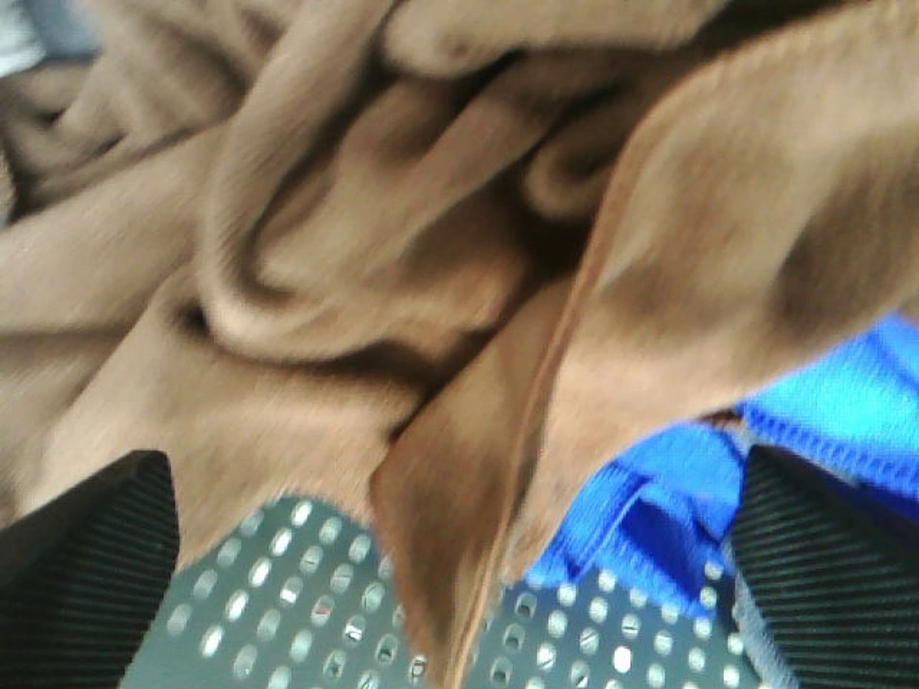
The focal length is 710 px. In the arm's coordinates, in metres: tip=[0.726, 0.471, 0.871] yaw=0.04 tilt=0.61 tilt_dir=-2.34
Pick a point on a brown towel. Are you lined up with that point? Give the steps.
Brown towel: pixel (430, 244)
Going straight down, the gripper lands at: (487, 445)
Error right in the image ≈ -0.022 m
Error up in the image ≈ 0.025 m
Image right, in the arm's axes = (cos(yaw), sin(yaw)) = (cos(0.04), sin(0.04)) = (0.999, 0.040)
Image up, in the arm's axes = (-sin(yaw), cos(yaw)) = (-0.040, 0.999)
Move = error right × image right + error up × image up = -0.022 × (0.999, 0.040) + 0.025 × (-0.040, 0.999) = (-0.023, 0.024) m
Target = tip + move = (0.726, 0.471) + (-0.023, 0.024) = (0.703, 0.495) m
Distance to move = √((-0.023)² + 0.024²) = 0.033 m
Lined up (within 0.02 m)? 0.033 ≥ 0.02, so no
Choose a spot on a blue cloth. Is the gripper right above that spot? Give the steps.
Blue cloth: pixel (806, 418)
Going straight down, the gripper lands at: (487, 445)
Error right in the image ≈ 0.056 m
Error up in the image ≈ -0.024 m (measured parallel to the ground, though from here the point appears above the landing spot)
Image right, in the arm's axes = (cos(yaw), sin(yaw)) = (cos(0.04), sin(0.04)) = (0.999, 0.040)
Image up, in the arm's axes = (-sin(yaw), cos(yaw)) = (-0.040, 0.999)
Move = error right × image right + error up × image up = 0.056 × (0.999, 0.040) + (-0.024) × (-0.040, 0.999) = (0.057, -0.022) m
Target = tip + move = (0.726, 0.471) + (0.057, -0.022) = (0.783, 0.449) m
Distance to move = √(0.057² + (-0.022)²) = 0.061 m
Lined up (within 0.02 m)? 0.061 ≥ 0.02, so no
